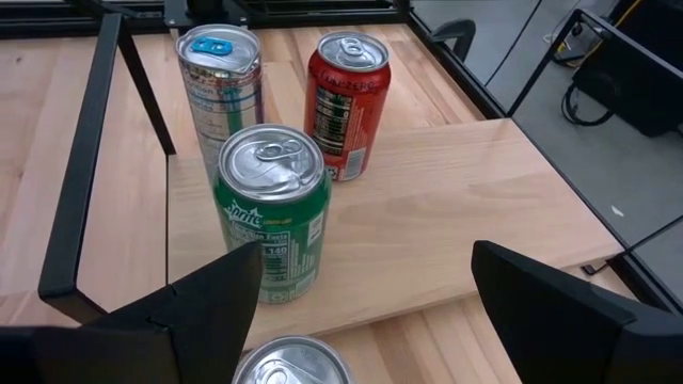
Counting pixel columns from the left edge, does the red can at pixel (347, 102) sit in a higher-numbered column than the silver can at pixel (221, 94)? Answer: yes
If a person has spotted the silver can at pixel (221, 94), is looking rightward in the picture the right advice for finding the red can at pixel (347, 102)? Answer: yes
